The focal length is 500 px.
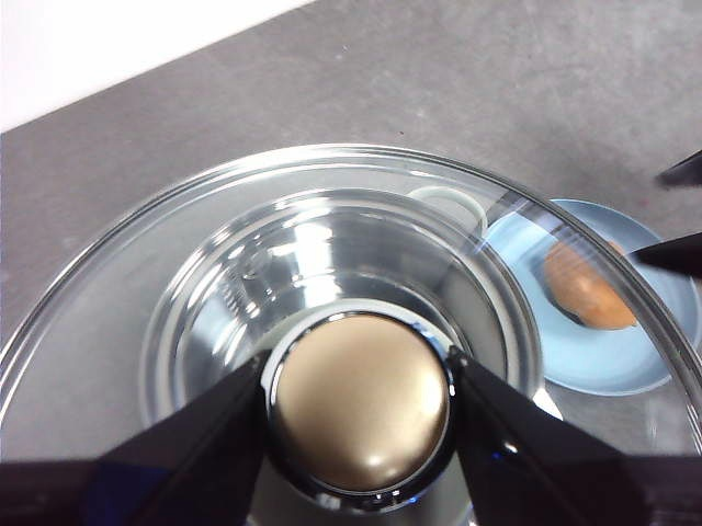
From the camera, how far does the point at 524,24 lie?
2.292 feet

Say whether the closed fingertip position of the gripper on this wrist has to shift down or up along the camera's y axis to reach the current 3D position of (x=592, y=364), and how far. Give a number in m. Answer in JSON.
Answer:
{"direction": "down", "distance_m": 0.060}

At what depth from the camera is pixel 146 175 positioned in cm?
55.2

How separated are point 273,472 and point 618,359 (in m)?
0.402

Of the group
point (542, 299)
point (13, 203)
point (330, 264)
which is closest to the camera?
point (330, 264)

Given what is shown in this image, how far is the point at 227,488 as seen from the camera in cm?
9.4

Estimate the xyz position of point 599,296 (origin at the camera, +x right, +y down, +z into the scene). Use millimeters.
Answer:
(203, 28, 424)

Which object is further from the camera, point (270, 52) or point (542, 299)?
point (270, 52)

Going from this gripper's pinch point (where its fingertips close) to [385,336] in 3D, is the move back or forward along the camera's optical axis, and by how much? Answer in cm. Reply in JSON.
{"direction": "back", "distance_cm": 2.6}

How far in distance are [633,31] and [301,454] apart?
796 mm

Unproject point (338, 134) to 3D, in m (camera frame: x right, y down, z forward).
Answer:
(-0.024, -0.153, 0.586)

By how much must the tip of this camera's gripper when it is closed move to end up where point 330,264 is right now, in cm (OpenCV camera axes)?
(-1.1, -2.7, 6.0)

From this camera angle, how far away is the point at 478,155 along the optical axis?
569 mm

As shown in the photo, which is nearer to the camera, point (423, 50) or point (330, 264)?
point (330, 264)

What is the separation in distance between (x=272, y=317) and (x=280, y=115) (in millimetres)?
466

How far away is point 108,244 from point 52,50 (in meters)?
0.526

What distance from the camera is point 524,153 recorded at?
568 millimetres

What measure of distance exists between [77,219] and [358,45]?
41.4 centimetres

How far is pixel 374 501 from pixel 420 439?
0.56 inches

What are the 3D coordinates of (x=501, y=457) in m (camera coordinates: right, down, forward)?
(0.026, 0.035, 0.090)

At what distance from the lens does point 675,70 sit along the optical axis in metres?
0.645

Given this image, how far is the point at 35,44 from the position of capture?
543 mm

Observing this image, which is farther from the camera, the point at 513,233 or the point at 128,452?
the point at 513,233

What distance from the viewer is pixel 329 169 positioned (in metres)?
0.185

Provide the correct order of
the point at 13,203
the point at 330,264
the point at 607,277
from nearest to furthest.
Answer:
the point at 607,277
the point at 330,264
the point at 13,203

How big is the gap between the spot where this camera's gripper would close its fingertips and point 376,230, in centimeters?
6.9

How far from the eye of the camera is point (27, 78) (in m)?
0.563
